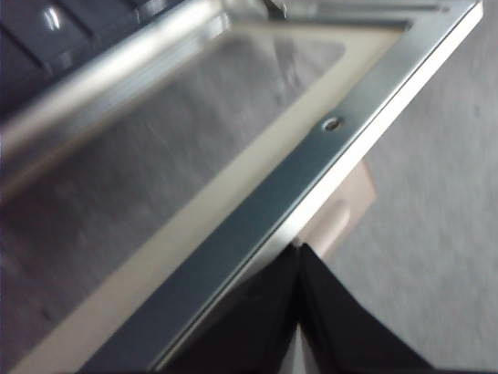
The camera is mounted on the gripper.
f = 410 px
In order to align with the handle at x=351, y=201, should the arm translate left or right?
Right

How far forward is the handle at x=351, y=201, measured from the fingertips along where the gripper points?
Roughly 5 centimeters

